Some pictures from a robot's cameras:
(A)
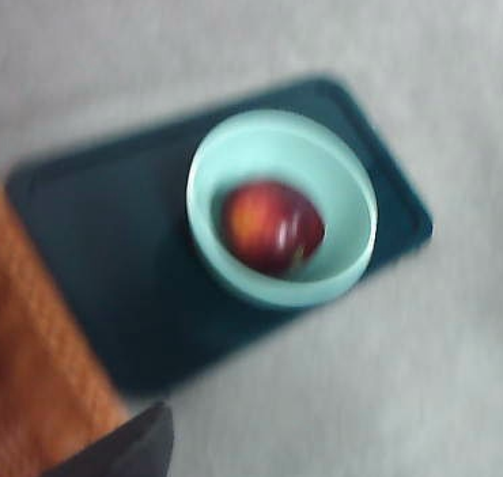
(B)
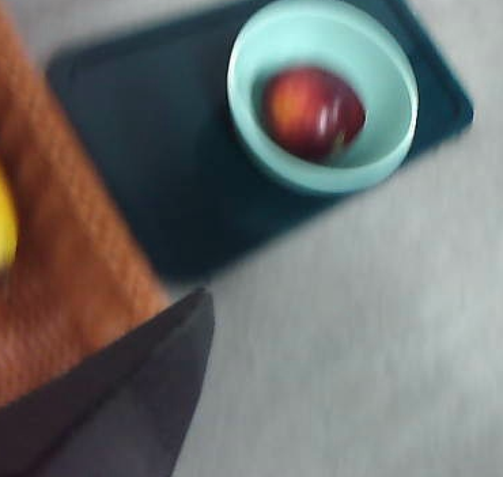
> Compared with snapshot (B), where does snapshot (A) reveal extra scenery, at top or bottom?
top
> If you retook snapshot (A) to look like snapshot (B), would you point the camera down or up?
down
